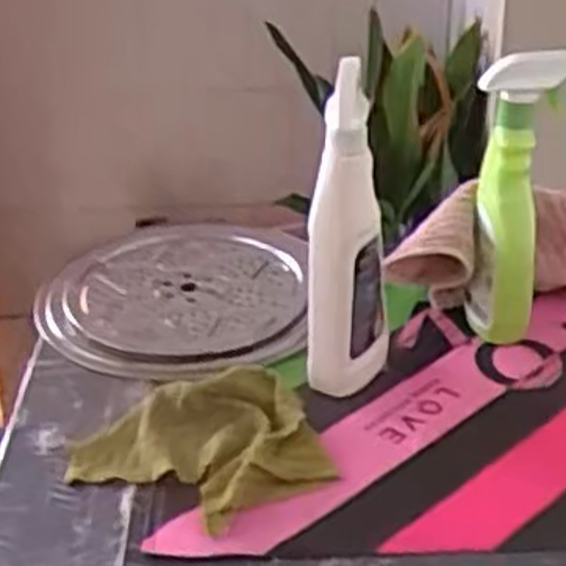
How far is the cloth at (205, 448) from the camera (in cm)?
76.4
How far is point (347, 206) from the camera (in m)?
0.763
